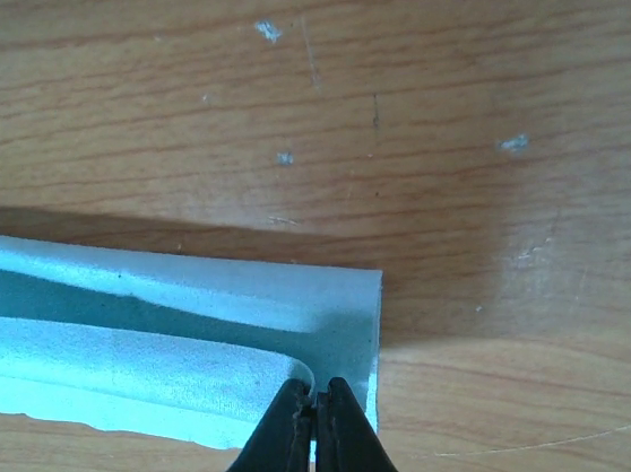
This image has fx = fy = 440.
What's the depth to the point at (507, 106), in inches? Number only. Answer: 3.0
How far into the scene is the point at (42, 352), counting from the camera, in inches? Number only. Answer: 4.5
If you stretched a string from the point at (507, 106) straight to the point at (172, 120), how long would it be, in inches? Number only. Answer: 2.5
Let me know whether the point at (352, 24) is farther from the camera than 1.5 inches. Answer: Yes
